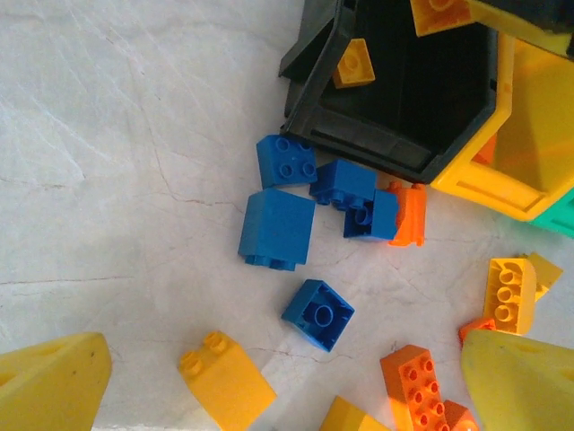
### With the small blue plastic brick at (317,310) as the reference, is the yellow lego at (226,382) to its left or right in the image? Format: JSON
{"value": "left"}

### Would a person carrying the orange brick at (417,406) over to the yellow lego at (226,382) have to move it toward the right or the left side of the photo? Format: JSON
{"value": "left"}

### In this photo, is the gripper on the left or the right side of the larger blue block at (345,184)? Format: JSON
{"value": "left"}

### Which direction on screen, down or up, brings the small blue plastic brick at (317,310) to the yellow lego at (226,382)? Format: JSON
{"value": "down"}

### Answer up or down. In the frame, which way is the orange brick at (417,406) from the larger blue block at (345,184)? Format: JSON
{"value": "down"}

